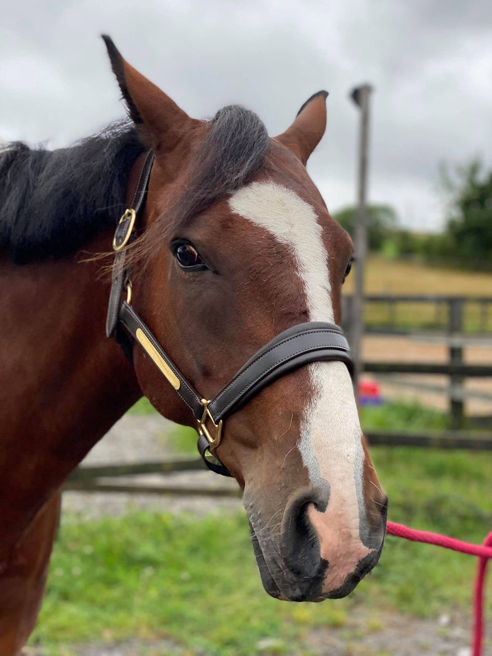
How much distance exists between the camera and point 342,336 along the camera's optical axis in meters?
1.55

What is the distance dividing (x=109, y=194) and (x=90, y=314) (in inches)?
15.9

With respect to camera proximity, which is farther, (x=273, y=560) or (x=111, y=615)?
(x=111, y=615)

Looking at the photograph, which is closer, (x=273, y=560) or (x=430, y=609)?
(x=273, y=560)

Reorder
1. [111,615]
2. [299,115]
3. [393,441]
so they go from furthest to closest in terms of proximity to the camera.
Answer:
[393,441], [111,615], [299,115]

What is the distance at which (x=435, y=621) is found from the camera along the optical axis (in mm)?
4047

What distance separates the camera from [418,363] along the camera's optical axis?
6.39 m

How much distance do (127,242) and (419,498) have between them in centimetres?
462

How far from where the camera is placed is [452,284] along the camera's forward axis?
120ft

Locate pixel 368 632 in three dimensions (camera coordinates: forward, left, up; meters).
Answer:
(3.90, -0.81, -2.02)

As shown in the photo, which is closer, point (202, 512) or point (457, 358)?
point (202, 512)

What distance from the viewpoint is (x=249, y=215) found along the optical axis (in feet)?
5.27

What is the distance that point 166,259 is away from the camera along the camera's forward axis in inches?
67.6

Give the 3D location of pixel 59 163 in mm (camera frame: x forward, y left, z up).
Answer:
(2018, 638, 566)

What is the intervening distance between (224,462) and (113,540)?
352 cm

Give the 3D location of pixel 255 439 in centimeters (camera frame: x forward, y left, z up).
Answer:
(153, -2, -29)

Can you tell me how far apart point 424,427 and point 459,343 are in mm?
1272

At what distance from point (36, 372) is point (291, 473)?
1.01 m

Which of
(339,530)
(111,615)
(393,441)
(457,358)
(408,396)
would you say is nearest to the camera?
(339,530)

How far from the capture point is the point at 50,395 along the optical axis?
1974 mm

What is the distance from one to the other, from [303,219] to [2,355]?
1.12 meters

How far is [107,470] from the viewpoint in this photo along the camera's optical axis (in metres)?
4.88

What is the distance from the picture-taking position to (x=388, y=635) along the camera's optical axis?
3.88m
